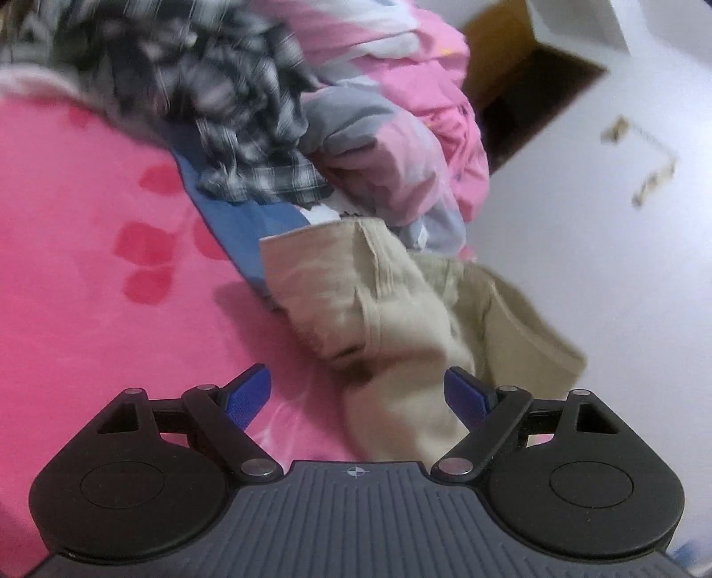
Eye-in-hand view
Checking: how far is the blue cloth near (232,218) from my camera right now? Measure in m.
The camera is 0.278 metres from the blue cloth near (232,218).

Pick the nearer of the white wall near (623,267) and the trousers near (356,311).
Looks like the trousers.

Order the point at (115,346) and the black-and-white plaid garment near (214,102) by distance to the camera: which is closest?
The point at (115,346) is the nearer one.

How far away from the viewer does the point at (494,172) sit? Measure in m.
Somewhere near 1.925 metres.

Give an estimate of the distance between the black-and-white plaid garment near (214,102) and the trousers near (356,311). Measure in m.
My estimate is 0.231 metres.

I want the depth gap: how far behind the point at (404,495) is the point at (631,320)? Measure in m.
Around 1.042 metres, I think.

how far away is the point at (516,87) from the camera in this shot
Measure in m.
It's 1.982 metres away.

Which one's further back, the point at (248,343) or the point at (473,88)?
The point at (473,88) lies farther out.

